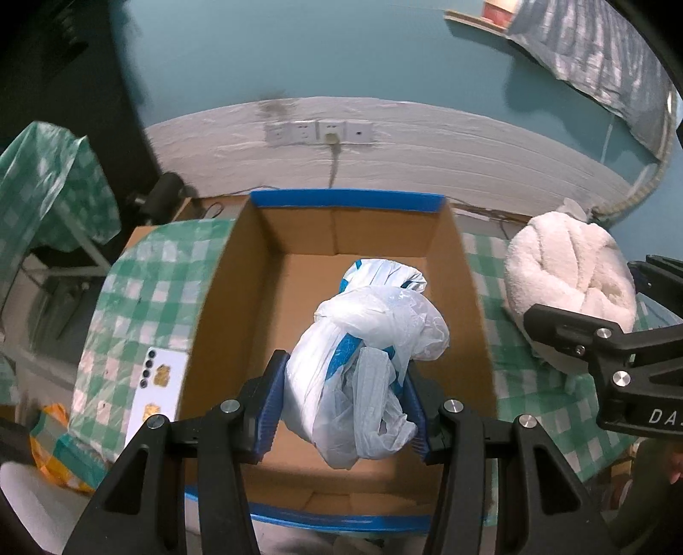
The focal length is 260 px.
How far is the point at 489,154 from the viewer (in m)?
0.712

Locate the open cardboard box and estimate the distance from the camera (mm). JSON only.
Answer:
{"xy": [298, 238], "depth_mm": 341}

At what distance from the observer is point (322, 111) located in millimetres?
664

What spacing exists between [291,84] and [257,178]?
39.2 cm

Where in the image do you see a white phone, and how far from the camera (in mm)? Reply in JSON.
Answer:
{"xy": [157, 384], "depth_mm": 262}

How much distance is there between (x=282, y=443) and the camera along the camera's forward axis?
0.235 m

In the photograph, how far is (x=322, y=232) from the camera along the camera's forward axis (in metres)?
0.328

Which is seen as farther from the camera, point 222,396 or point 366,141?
point 366,141

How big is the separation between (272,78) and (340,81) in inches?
7.87

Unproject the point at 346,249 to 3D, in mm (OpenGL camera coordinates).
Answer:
(10, 52, -355)

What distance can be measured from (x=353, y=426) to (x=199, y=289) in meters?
0.335

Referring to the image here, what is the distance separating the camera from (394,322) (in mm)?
109

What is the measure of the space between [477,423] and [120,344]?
440 mm

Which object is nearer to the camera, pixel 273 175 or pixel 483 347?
pixel 483 347

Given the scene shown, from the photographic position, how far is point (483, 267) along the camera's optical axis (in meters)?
0.340

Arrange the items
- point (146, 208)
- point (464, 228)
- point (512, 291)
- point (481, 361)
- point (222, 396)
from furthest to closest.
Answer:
point (464, 228) > point (146, 208) > point (222, 396) > point (481, 361) > point (512, 291)

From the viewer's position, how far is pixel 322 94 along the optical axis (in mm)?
617

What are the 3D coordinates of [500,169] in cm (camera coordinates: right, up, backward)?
(58.3, 43.0, -74.8)

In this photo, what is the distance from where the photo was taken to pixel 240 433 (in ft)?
0.221
